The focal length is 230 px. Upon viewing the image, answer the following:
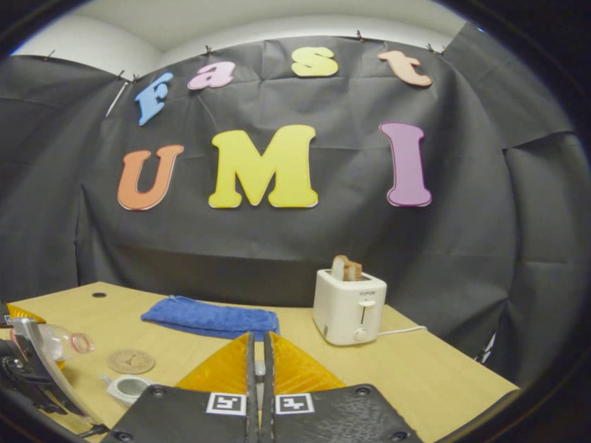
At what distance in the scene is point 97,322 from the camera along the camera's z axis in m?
0.342

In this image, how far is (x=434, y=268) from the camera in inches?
22.65

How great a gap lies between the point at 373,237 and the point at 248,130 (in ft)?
1.865

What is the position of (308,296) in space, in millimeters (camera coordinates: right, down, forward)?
(43, 252, 645)

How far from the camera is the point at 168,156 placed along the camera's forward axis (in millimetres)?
741

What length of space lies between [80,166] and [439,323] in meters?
1.650

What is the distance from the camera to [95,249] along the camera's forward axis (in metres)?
0.683

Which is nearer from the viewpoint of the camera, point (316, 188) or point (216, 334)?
point (216, 334)

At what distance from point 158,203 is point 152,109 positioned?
0.610 m

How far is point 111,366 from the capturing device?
20.4 cm

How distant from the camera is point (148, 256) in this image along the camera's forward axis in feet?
2.181

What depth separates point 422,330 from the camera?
448mm

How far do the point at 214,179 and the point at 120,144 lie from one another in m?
0.613

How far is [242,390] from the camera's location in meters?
0.067

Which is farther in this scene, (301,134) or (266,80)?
(266,80)

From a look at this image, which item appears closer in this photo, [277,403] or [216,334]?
[277,403]

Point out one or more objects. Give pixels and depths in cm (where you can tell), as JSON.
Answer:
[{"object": "wooden table", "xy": [442, 383]}, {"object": "white toaster", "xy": [349, 307], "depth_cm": 40.8}, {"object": "folded blue towel", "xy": [210, 317], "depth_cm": 48.7}, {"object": "white teapot", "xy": [127, 388]}]

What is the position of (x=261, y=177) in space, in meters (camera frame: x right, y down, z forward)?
(-0.104, -0.155, 0.687)
